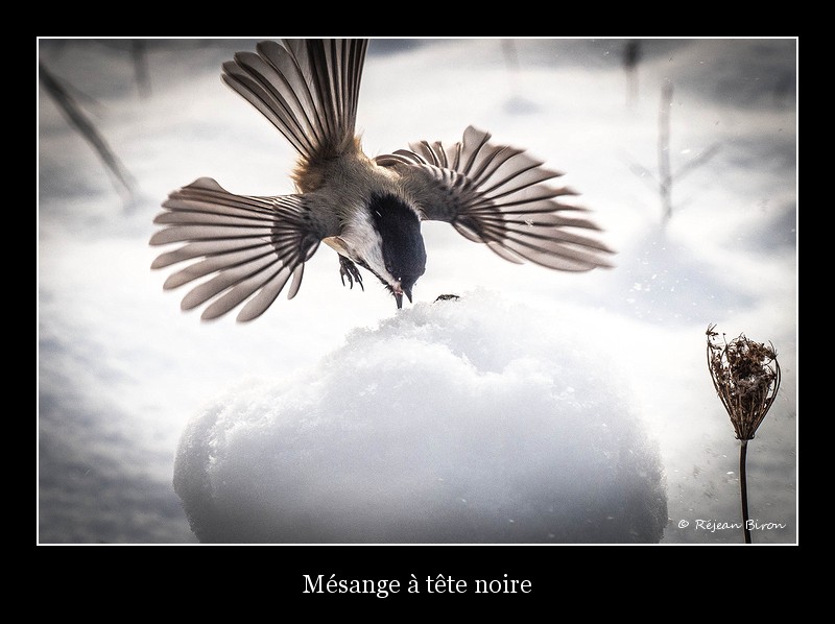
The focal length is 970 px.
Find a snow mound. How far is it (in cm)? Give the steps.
Position in the image: (429, 441)
Edges: (179, 458), (642, 429)
Size in pixels = √((642 - 179)² + (458 - 429)²) = 464 px
Actual size ≈ 17.0 cm
Depth = focal length × actual size / size in pixels = 970 × 17.0 / 464 = 35.5 cm
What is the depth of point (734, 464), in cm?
37.5
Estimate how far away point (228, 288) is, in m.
0.354
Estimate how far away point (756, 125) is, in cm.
38.2
